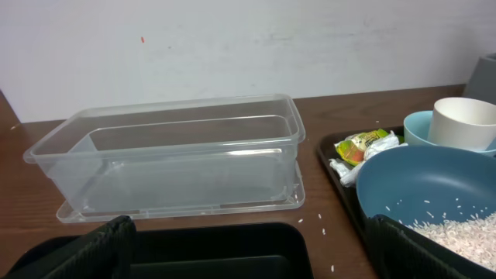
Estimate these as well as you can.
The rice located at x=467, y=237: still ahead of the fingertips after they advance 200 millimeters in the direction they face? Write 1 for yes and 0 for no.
0
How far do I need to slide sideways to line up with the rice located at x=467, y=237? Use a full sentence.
To line the gripper up with the rice located at x=467, y=237, it needs to move 223 millimeters right.
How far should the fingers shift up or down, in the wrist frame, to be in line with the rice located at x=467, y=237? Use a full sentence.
In the tool frame, the up-or-down offset from the tool line to the rice located at x=467, y=237 is 129 millimeters down.
